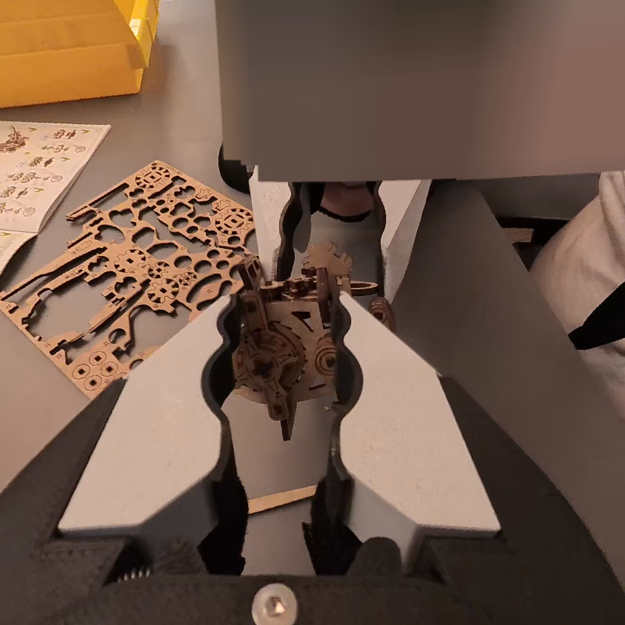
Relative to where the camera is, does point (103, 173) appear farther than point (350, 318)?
Yes

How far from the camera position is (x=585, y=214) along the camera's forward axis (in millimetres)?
360

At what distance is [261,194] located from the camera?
7.27 inches

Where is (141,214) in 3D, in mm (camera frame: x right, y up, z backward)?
(-143, 81, -324)

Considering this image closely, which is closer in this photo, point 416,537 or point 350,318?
point 416,537

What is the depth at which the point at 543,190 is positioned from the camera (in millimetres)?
500

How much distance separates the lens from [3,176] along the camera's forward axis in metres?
0.350

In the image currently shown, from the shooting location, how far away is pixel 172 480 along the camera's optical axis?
0.067m

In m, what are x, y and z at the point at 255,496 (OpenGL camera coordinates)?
(-0.030, -0.096, -0.200)

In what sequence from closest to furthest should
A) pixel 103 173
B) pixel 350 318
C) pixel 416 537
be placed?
pixel 416 537, pixel 350 318, pixel 103 173

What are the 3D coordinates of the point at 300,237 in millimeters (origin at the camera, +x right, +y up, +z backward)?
(-8, 41, -222)

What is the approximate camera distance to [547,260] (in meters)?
0.370

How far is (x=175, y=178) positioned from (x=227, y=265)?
4.58 inches

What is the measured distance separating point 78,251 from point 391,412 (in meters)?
0.295

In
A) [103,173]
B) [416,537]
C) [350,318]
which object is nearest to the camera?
[416,537]

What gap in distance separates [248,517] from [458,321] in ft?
0.575

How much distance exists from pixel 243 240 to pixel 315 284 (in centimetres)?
16.4

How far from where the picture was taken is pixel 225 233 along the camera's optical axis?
31.0 centimetres

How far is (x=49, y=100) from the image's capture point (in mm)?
424

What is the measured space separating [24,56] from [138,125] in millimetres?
122

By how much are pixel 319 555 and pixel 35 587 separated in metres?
0.159

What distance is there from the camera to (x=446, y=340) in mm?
256
